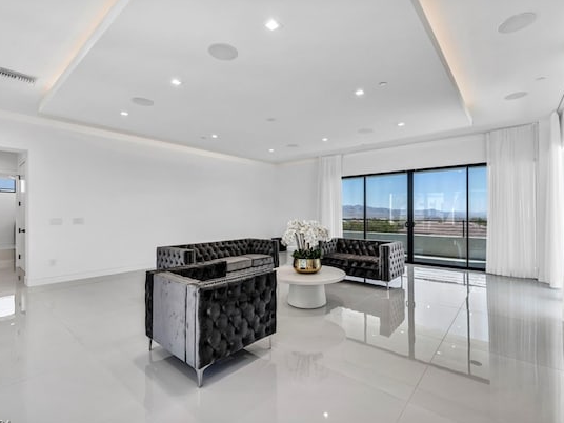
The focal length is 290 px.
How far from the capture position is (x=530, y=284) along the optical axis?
5274 millimetres

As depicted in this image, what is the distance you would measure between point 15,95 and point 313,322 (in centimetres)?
570

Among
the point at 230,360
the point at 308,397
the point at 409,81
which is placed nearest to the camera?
the point at 308,397

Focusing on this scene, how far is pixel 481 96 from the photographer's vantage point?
4448mm

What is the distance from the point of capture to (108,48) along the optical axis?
3.09 m

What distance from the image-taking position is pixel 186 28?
8.96 ft

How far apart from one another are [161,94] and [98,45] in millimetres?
1222

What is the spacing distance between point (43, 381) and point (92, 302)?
2297 millimetres

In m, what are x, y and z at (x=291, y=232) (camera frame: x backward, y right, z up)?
(-4.37, 0.16, -0.31)

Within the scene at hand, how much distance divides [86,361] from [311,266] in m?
2.86

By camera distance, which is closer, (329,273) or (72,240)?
(329,273)

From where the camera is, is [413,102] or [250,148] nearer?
[413,102]

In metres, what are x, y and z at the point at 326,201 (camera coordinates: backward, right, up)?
(-8.76, 1.38, 0.30)

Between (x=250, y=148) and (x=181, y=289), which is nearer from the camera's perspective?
(x=181, y=289)

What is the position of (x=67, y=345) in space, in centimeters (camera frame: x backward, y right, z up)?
(-307, -225, -141)

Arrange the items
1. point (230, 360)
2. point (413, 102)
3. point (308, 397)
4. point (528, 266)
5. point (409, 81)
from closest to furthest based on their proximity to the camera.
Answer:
1. point (308, 397)
2. point (230, 360)
3. point (409, 81)
4. point (413, 102)
5. point (528, 266)

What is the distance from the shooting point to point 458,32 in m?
2.93

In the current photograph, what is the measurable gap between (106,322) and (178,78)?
3.25 m

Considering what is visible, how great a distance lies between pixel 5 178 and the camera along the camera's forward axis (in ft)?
31.7

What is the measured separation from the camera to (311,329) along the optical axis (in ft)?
11.3

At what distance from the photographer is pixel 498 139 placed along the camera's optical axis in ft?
20.1

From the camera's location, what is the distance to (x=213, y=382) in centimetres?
242

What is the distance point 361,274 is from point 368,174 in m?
3.78
